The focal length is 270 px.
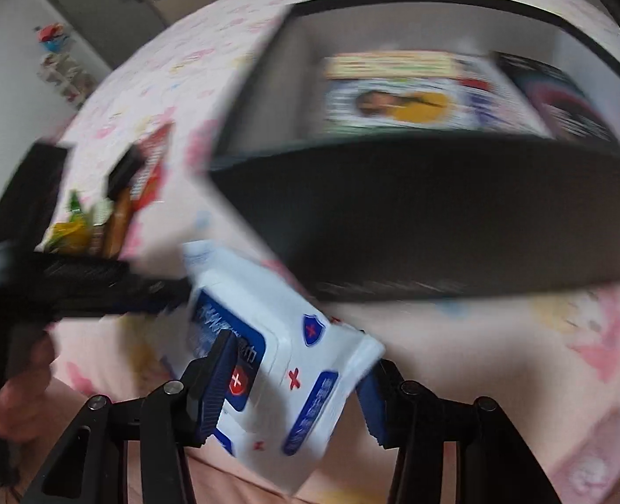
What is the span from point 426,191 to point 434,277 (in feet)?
0.209

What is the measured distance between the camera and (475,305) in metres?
0.138

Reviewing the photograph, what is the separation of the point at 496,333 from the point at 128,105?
2.295 feet

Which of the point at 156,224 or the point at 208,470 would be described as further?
the point at 156,224

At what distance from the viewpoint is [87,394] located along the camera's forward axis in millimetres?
183

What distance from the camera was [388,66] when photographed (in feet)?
0.611

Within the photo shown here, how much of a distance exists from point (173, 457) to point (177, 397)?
24 mm

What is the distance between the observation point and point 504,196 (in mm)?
59

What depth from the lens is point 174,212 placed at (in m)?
0.223

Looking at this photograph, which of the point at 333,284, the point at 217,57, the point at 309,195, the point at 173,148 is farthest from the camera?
the point at 217,57

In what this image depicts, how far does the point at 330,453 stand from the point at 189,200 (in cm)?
22.8

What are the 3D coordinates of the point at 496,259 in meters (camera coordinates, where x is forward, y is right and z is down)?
(0.092, 0.077, 0.002)

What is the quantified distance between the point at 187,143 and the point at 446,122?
266 millimetres

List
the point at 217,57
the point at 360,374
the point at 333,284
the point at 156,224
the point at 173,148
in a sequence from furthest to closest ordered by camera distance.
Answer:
the point at 217,57 > the point at 173,148 > the point at 156,224 > the point at 333,284 > the point at 360,374

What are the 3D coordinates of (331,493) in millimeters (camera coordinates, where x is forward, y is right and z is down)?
(122, 17, 154)

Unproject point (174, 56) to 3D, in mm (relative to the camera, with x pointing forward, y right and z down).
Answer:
(488, -330, -502)

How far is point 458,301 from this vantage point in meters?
0.142

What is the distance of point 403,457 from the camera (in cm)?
5.0

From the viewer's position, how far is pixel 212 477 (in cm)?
13.9

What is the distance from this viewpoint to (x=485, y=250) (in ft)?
0.284

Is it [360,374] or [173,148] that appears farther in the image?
[173,148]

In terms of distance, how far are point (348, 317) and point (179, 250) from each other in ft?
0.471
